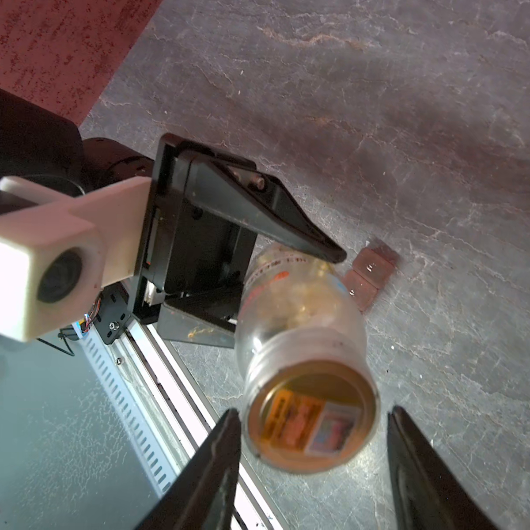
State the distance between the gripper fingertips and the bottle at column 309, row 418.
About 0.6 in straight-line.

